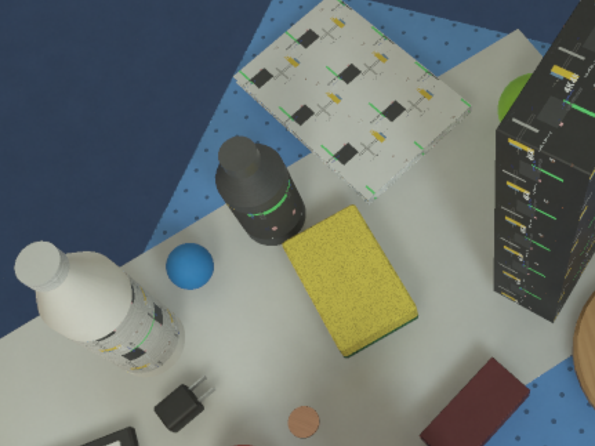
- the ball seen at (189, 265) distance from lens: 68.8 cm
- the sponge seen at (349, 280) distance from lens: 66.4 cm
- the surface at (333, 253) distance from lens: 67.7 cm
- the surface at (303, 167) distance from lens: 74.6 cm
- the block seen at (475, 414) distance from lens: 60.4 cm
